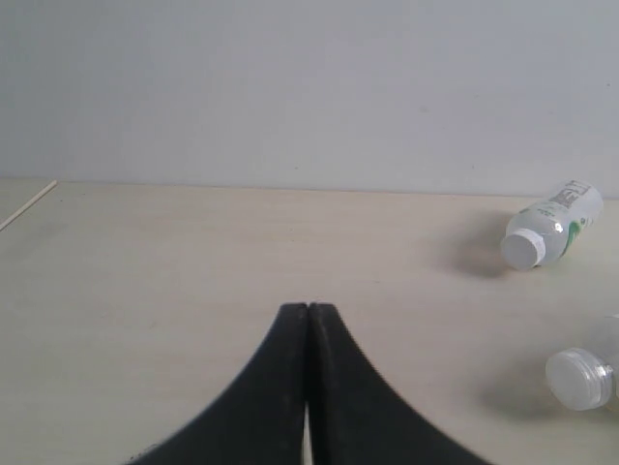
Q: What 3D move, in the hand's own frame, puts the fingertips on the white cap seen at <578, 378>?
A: 0.183 m to the right / 0.150 m down / 0.166 m forward.
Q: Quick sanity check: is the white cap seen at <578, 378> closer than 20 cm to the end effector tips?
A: No.
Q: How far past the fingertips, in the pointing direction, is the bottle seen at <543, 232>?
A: 0.357 m.
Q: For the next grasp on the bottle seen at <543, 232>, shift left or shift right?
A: Right.
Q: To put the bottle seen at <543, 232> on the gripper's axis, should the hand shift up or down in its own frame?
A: Down.
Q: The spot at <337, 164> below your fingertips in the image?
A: No.
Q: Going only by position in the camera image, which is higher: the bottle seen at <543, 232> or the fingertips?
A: The bottle seen at <543, 232>.
